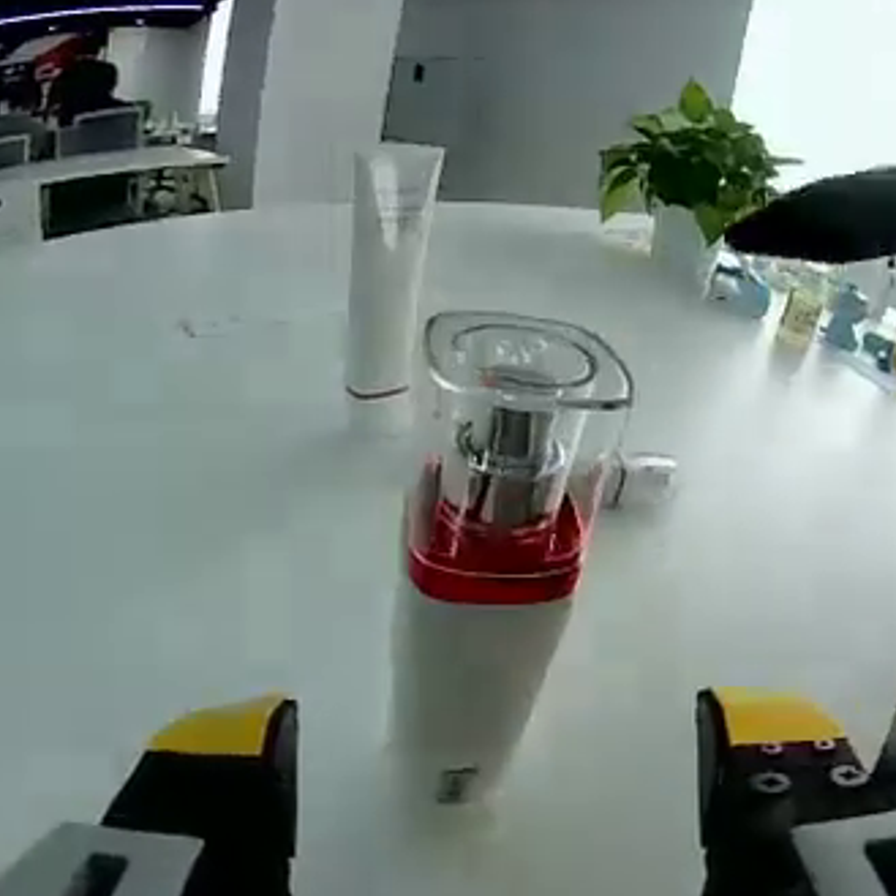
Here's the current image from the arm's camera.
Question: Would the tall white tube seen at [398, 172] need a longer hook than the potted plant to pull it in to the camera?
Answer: no

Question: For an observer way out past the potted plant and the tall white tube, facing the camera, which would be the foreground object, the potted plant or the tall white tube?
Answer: the potted plant

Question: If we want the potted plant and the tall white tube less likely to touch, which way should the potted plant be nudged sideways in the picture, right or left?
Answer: right

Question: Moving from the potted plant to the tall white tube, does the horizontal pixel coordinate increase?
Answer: no

